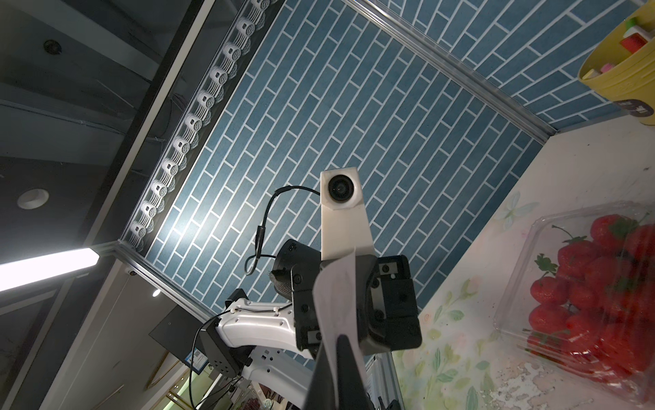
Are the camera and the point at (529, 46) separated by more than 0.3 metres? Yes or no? yes
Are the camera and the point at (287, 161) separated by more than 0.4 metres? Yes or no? yes
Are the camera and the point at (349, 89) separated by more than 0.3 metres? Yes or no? yes
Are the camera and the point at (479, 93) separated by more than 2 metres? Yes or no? no
